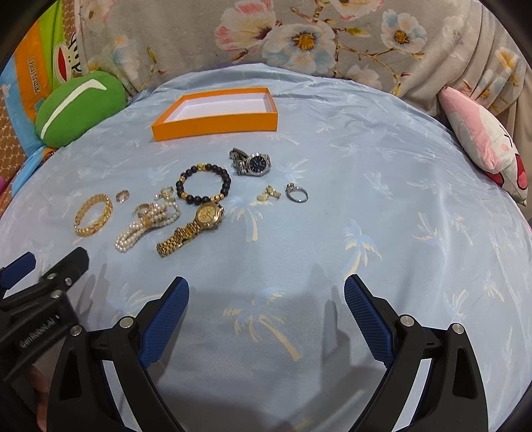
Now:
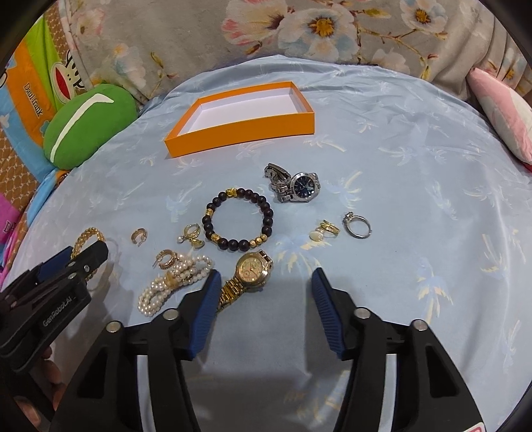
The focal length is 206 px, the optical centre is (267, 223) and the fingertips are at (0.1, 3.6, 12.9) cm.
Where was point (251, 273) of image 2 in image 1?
[206, 216]
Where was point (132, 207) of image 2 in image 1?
[118, 176]
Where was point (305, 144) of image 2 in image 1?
[267, 138]
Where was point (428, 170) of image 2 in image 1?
[371, 162]
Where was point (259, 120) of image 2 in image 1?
[232, 115]
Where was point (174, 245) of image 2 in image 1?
[151, 201]
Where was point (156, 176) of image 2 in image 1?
[140, 154]
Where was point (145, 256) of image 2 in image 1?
[126, 209]
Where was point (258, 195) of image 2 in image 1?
[221, 169]
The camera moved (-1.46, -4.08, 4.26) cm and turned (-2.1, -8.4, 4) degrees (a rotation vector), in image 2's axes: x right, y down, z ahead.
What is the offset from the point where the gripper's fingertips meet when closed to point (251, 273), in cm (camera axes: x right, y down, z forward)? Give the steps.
In image 1: (206, 216)
Lens distortion: small
Without the rotation = (206, 216) rotated by (2.1, 8.4, -4) degrees = (237, 212)
Parallax in y = 212 - 273 = -61 px
Pixels from centre = 212 - 223 = -11 px
Depth = (focal length * move down - pixels from centre * move ahead) / parallax = (206 * (-4.08) - (-11) * 4.26) / (-61) = (-840.48 - (-46.86)) / (-61) = -793.62 / (-61) = 13.0 cm
Right of the camera = (x - centre x) * depth / focal length = (251 - 267) * 13.0 / 206 = -1.0 cm
Down from the camera = (y - centre y) * depth / focal length = (273 - 223) * 13.0 / 206 = 3.2 cm
From the fingertips = (right, down, depth) - fingertips = (-1.0, 3.2, 13.0) - (0.1, 3.6, 12.9) = (-1.1, -0.4, 0.1) cm
If I closed now, would that point be between the fingertips? yes
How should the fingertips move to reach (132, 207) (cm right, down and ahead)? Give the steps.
In image 1: (118, 176)
Lens distortion: too large to triangulate
Estimated depth ≈ 20.6 cm
Right of the camera ≈ -15.9 cm
Down from the camera ≈ -1.9 cm
From the fingertips = (right, down, depth) - fingertips = (-15.9, -1.9, 20.6) - (0.1, 3.6, 12.9) = (-16.0, -5.5, 7.7) cm
If I closed now, would that point be between the fingertips? no
